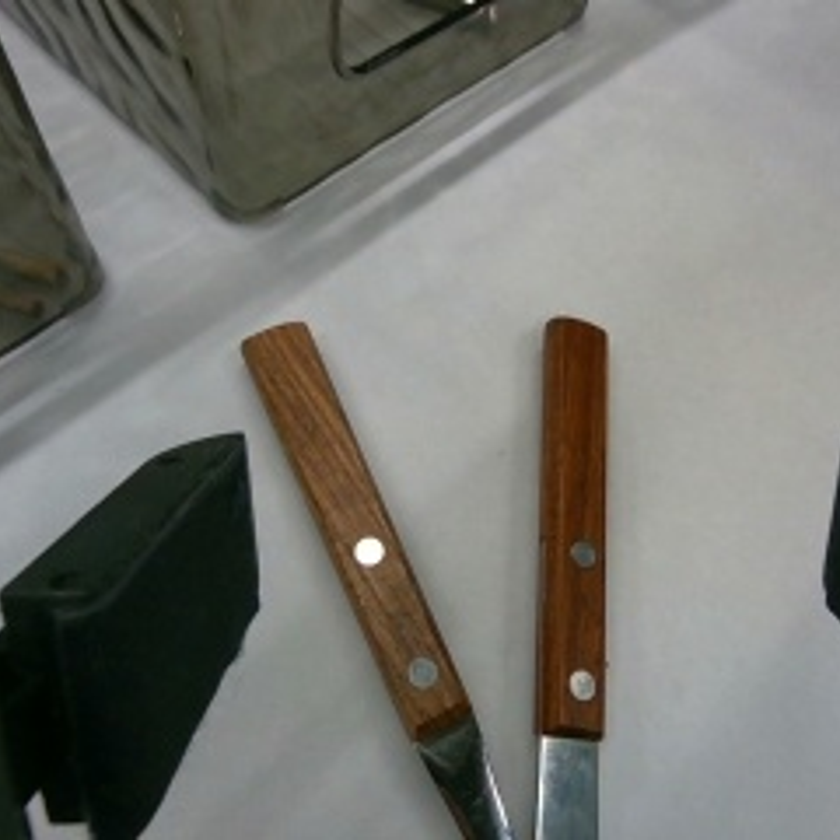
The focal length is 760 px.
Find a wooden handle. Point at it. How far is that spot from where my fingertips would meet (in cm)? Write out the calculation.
Where the fingertips would meet: at (547, 470), depth ~ 11.4 cm
Wooden handle: at (428, 694), depth ~ 14.5 cm
Ahead = object depth - fingertip depth = 14.5 - 11.4 = 3.1 cm
Right of the fingertips ~ -2.0 cm
Down from the fingertips ~ 4.5 cm
Distance = sqrt(ahead**2 + right**2 + down**2) = sqrt(3.1**2 + (-2.0)**2 + 4.5**2) = 5.8 cm
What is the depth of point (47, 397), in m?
0.17
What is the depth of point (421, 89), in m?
0.22
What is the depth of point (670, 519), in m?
0.18
